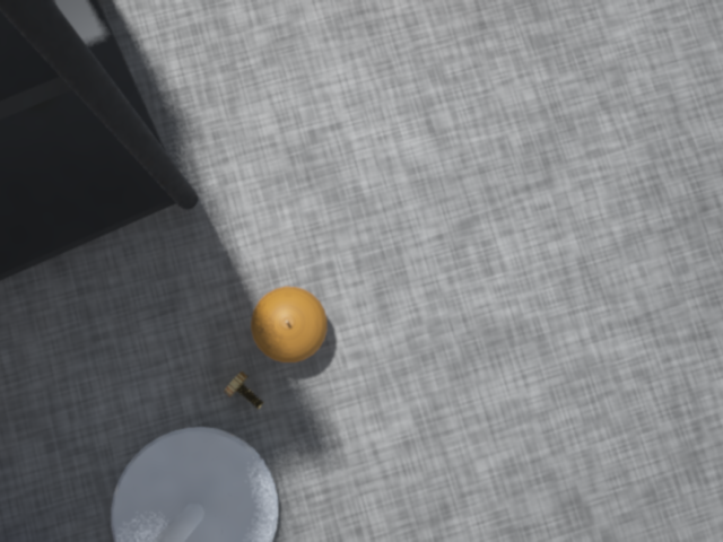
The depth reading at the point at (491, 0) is 26 inches.
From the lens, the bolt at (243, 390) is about 23 inches away.
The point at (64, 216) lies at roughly 23 inches from the camera.
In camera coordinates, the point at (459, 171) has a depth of 25 inches.
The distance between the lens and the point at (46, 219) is 23 inches.
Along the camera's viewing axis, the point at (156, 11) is 25 inches out.
